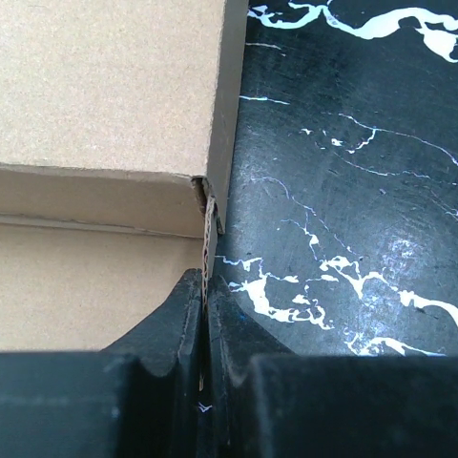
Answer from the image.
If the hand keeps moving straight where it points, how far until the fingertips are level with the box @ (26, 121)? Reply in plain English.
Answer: Moving straight along its axis, the tool tip reaches the level of the box after 2.3 centimetres.
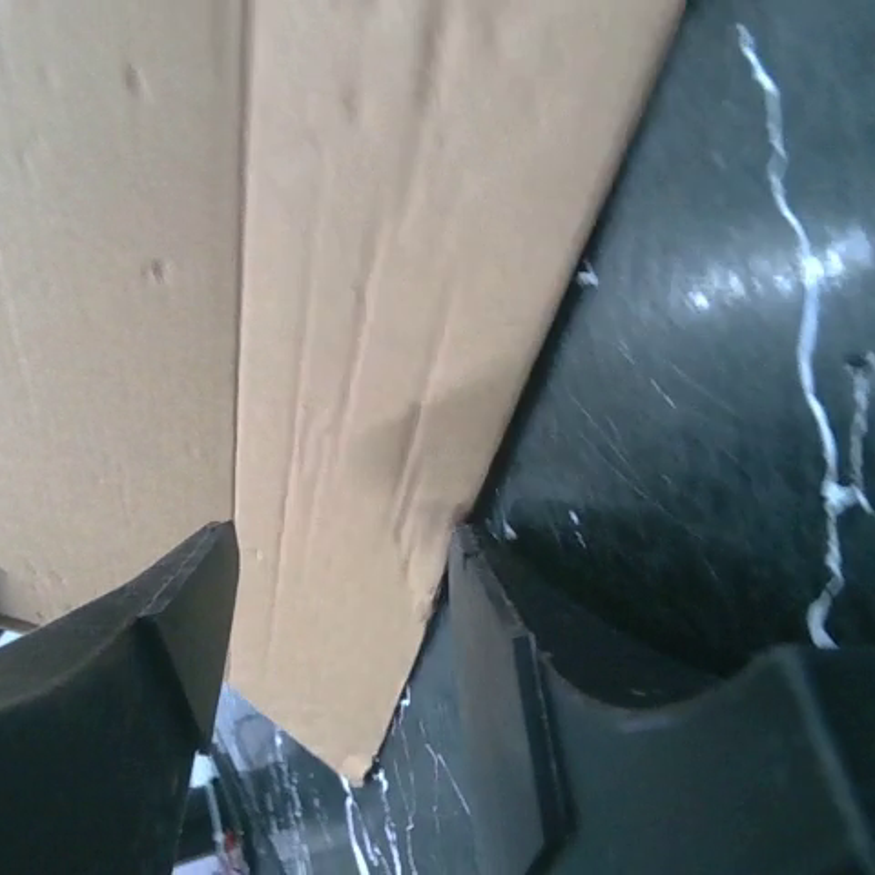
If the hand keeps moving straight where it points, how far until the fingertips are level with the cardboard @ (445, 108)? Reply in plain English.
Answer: Moving straight along its axis, the tool tip reaches the level of the cardboard @ (445, 108) after 2.4 centimetres.
